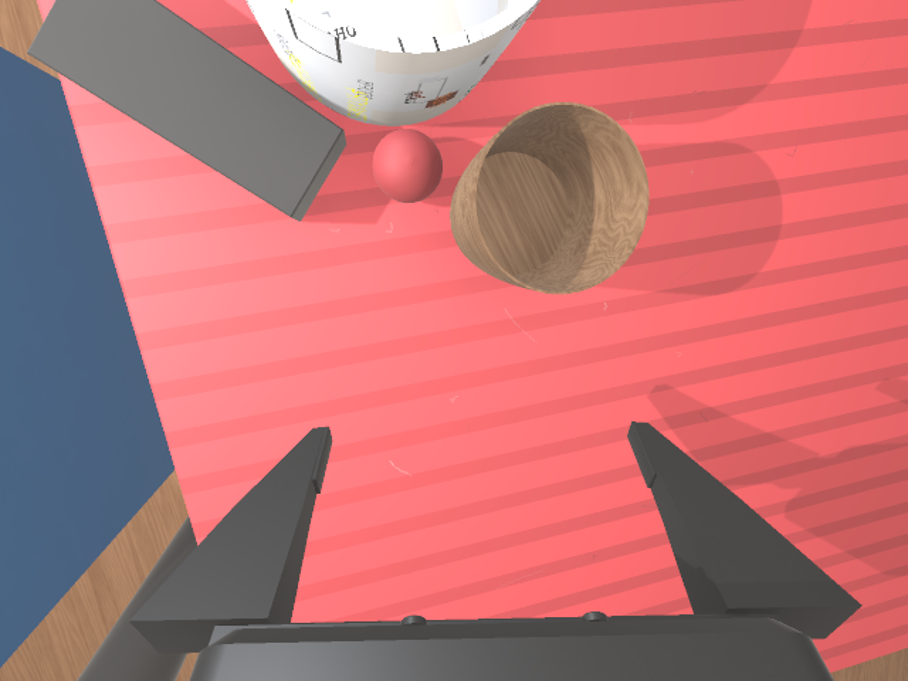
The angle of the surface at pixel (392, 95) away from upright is 1°.
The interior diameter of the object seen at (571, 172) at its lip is 7.2 centimetres.
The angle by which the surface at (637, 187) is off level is 90°.
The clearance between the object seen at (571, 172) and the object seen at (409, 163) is 0.9 centimetres.
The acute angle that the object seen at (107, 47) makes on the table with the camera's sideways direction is 33°.
